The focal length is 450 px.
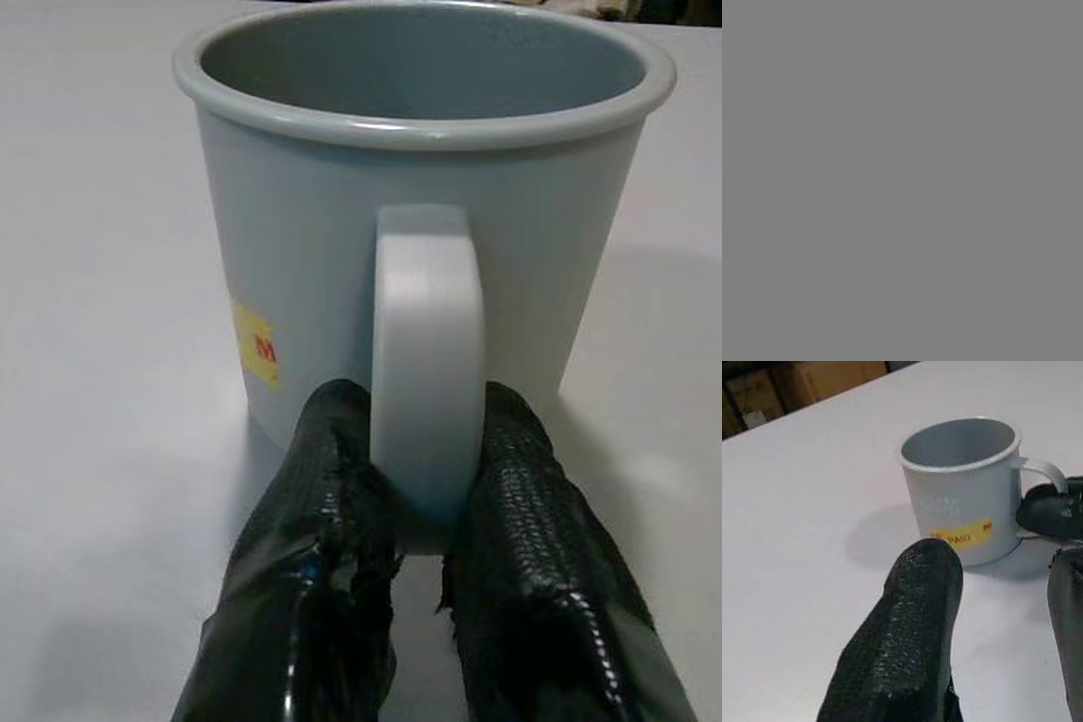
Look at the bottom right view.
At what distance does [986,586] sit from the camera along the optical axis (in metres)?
0.30

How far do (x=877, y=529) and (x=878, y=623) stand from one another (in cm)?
31.7

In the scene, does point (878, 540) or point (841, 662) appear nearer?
point (841, 662)

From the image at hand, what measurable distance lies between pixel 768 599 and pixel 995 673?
0.600 feet

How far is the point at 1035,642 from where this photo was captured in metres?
0.26

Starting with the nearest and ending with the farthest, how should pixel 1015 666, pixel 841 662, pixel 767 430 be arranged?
pixel 841 662 → pixel 1015 666 → pixel 767 430

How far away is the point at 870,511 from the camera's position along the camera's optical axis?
408 millimetres

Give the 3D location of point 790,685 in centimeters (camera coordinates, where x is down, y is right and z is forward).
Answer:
(8.5, -6.5, 28.0)

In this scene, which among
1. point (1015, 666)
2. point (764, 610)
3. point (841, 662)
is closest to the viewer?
point (841, 662)

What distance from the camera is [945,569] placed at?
3.22 inches

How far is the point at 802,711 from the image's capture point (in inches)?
10.35

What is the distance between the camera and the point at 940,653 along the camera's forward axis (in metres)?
0.07

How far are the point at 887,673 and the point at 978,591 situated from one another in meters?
0.24

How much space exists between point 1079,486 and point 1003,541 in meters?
0.07

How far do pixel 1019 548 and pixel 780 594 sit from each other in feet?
0.59

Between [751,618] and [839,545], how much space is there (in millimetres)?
86

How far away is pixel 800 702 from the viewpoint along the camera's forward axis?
10.55 inches

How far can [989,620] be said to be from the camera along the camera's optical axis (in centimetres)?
27.9

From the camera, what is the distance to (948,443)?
33.2cm

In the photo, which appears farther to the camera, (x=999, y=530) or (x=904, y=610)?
(x=999, y=530)

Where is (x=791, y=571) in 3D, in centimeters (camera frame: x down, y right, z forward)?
(2.3, -8.5, 36.8)

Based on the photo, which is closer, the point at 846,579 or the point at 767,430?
the point at 846,579

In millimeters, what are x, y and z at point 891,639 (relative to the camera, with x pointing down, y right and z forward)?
(14, -1, 65)
